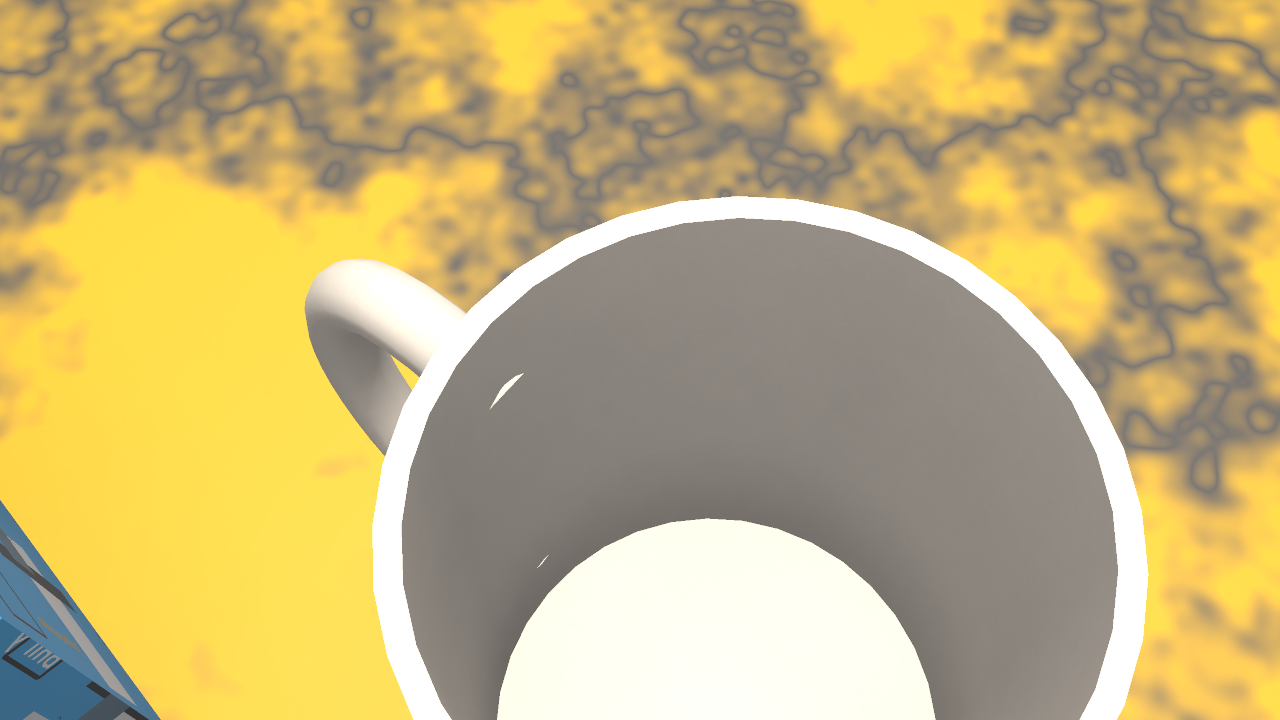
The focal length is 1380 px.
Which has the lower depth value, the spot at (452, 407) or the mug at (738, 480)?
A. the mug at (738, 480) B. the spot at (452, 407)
B.
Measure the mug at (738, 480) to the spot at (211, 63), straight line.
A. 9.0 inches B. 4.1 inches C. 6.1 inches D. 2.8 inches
C.
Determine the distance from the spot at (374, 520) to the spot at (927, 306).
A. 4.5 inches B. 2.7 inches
B.
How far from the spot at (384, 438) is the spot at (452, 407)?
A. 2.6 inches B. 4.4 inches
A.
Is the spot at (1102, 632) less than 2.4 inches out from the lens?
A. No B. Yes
A.
